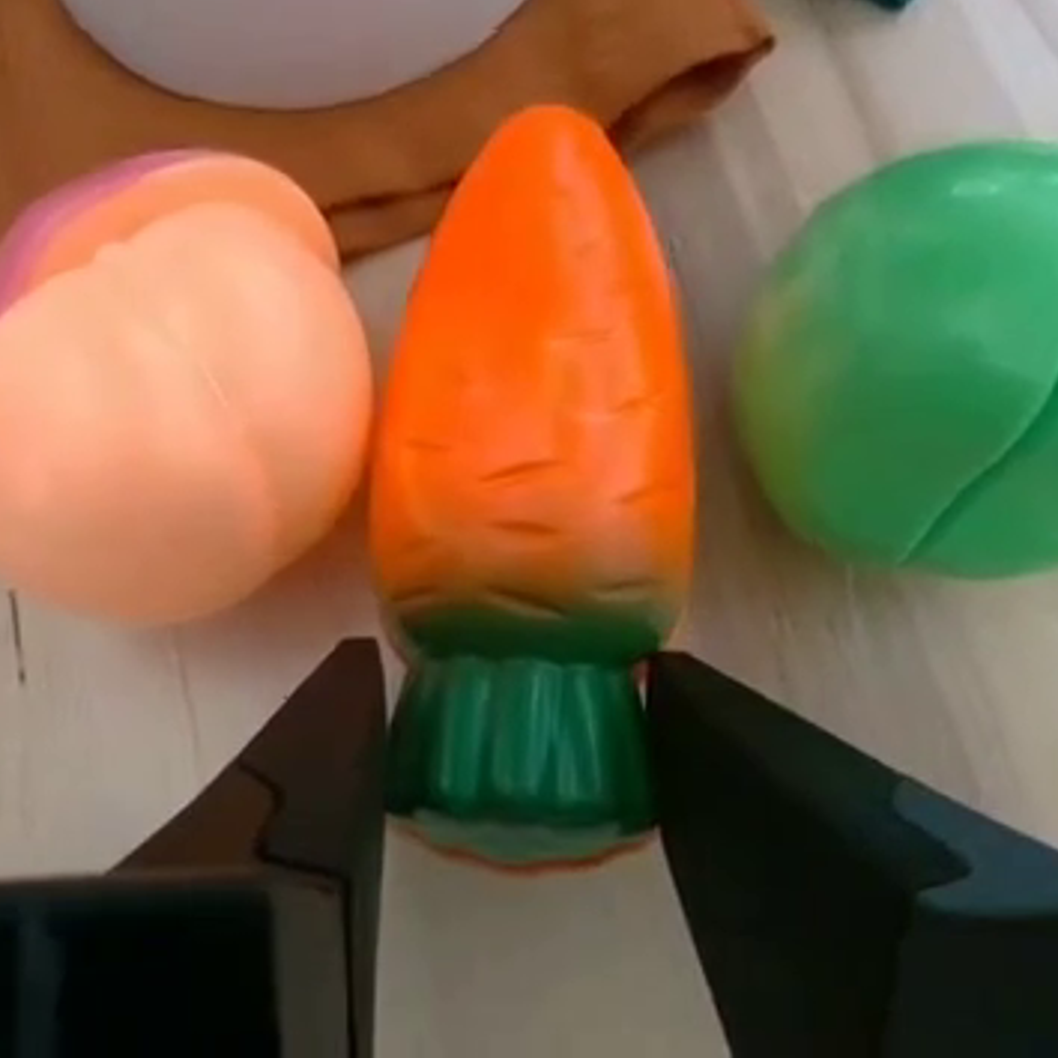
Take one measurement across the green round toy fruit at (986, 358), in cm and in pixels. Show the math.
True span ≈ 4.7 cm
Opposite edges: (986, 141), (986, 578)
Apparent span = 578 − 141 = 437 px
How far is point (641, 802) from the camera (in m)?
0.094
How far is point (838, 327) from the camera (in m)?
0.101
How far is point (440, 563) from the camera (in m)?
0.100
